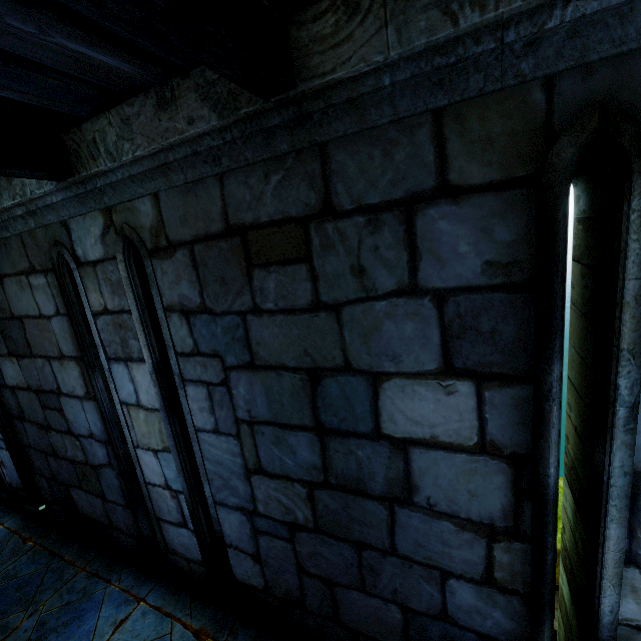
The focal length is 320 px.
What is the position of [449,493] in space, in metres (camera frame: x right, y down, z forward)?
(0.77, 1.03, 1.92)

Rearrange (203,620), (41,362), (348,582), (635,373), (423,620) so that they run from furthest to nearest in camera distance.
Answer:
(41,362) → (203,620) → (348,582) → (423,620) → (635,373)

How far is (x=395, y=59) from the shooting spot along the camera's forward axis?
4.36 ft

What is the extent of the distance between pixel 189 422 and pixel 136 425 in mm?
803

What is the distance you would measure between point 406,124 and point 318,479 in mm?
2260

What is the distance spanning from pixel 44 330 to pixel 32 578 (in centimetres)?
308

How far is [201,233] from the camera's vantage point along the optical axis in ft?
7.11

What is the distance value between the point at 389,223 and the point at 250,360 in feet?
4.36

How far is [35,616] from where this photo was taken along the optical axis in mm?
3410

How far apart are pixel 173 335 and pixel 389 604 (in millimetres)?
2608

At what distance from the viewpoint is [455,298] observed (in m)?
1.61

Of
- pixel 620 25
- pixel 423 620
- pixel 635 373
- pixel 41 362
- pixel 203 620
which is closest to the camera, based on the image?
pixel 620 25

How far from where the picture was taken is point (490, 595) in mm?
1991

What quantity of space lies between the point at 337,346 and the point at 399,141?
3.73 feet

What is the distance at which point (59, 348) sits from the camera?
11.1ft

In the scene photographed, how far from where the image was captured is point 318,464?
2.29 metres

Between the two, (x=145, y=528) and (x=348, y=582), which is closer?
(x=348, y=582)

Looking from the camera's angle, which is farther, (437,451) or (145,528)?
(145,528)

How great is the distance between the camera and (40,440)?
4.22m

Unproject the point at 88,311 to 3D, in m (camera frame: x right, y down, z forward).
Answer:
(-2.13, -0.08, 2.94)

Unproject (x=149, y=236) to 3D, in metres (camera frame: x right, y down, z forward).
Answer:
(-1.27, -0.62, 2.38)

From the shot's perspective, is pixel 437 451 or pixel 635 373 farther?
pixel 437 451

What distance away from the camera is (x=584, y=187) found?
1.59m
